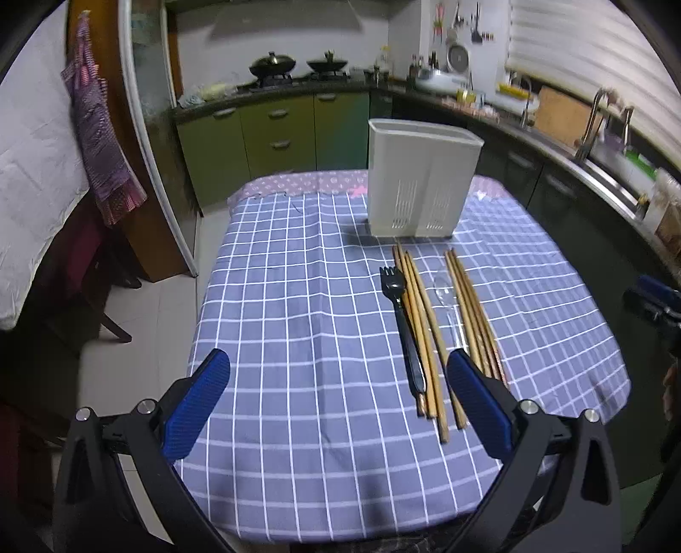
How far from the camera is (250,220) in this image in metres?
0.410

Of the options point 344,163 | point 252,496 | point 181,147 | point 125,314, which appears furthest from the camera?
point 344,163

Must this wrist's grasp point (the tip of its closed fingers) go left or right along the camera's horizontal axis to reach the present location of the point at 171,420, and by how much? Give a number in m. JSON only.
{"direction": "left", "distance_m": 0.050}

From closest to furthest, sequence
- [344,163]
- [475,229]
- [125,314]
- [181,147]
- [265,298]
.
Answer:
[265,298] < [475,229] < [125,314] < [181,147] < [344,163]

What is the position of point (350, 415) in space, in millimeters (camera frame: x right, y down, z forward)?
(11, 121, 210)

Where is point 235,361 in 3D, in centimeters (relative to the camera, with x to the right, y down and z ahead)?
(-10.4, 8.4, 24.4)

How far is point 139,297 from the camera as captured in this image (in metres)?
1.186

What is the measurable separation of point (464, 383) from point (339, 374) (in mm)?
165

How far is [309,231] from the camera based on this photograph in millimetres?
385

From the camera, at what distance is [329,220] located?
15.82 inches

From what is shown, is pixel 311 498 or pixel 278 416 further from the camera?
pixel 278 416

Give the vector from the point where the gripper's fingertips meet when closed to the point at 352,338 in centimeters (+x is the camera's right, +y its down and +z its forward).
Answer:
(1.5, 2.6, 13.5)

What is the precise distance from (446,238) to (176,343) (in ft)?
3.857

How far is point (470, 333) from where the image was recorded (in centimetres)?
26.2

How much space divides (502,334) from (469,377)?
0.230 m

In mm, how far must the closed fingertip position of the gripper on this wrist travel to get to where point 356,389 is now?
119

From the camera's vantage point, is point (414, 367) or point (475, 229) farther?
point (475, 229)

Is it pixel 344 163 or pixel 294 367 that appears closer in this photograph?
pixel 294 367

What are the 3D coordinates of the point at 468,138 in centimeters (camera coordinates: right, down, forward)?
(19.1, -20.6, 30.9)

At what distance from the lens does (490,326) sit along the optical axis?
0.270 m

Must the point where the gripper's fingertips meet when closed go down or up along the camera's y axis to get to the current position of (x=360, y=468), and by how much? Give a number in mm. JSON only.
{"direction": "down", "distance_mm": 123}

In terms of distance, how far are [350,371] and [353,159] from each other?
186.6cm

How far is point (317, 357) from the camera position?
251mm

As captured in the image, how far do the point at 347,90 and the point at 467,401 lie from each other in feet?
5.996

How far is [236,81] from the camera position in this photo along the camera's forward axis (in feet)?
4.350

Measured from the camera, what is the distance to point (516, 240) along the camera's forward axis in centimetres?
38.3

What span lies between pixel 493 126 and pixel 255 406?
45.09 inches
